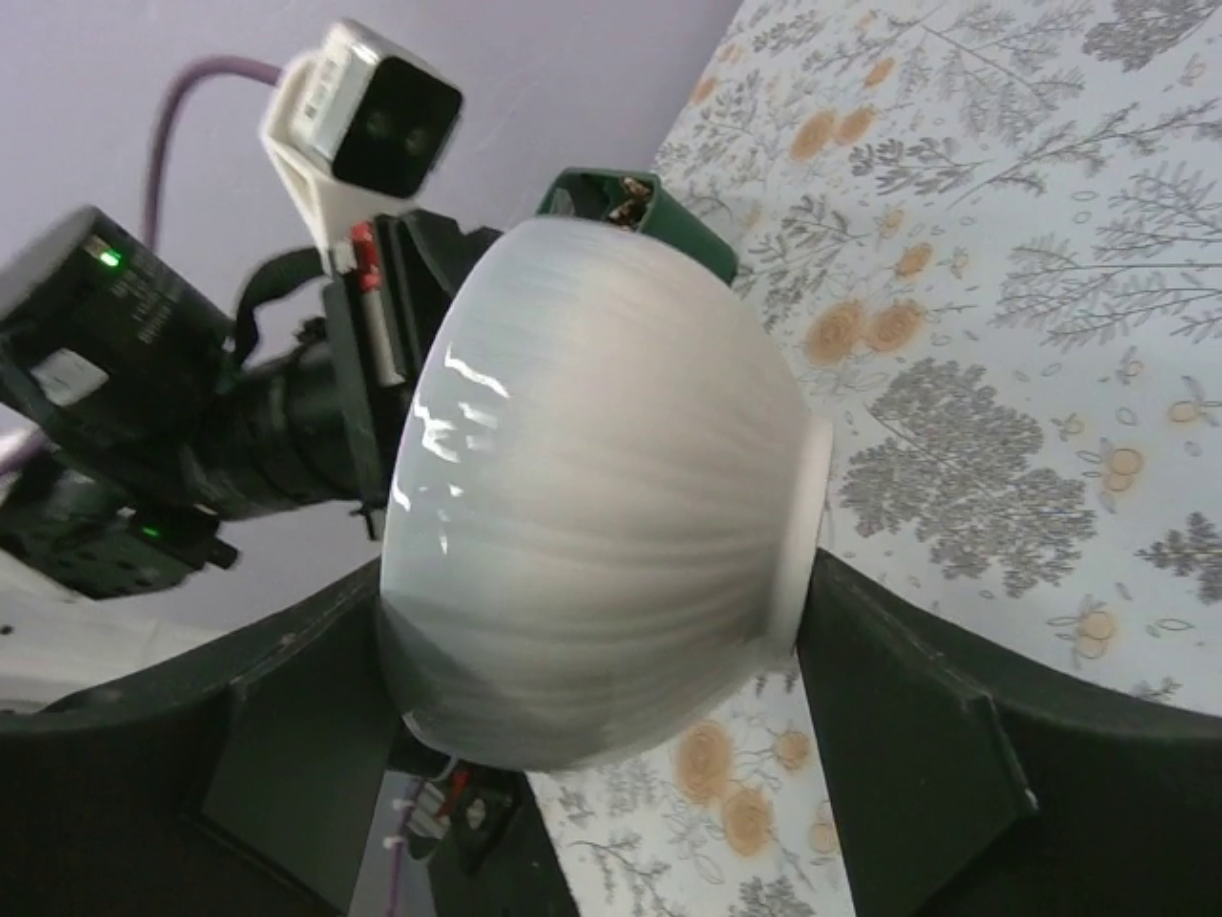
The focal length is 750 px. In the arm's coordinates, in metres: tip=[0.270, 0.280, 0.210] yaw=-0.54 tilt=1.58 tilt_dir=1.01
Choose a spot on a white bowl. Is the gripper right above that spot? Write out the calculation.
White bowl: pixel (617, 453)
Going straight down, the gripper lands at: (1077, 773)
Gap right in the image ≈ 0.036 m (measured parallel to the ground, though from here the point appears left of the landing spot)
Gap up in the image ≈ -0.010 m (measured parallel to the ground, though from here the point appears above the landing spot)
Image right, in the arm's axes = (cos(yaw), sin(yaw)) = (cos(-0.54), sin(-0.54)) = (0.858, -0.514)
Image up, in the arm's axes = (-sin(yaw), cos(yaw)) = (0.514, 0.858)
Move = gap right * image right + gap up * image up = 0.036 * (0.858, -0.514) + (-0.010) * (0.514, 0.858) = (0.026, -0.027) m
Target = tip + move = (0.270, 0.280) + (0.026, -0.027) = (0.296, 0.253) m
Length of the move = sqrt(0.026^2 + (-0.027)^2) = 0.037 m
Lined up (within 0.02 m)? 0.037 >= 0.02, so no
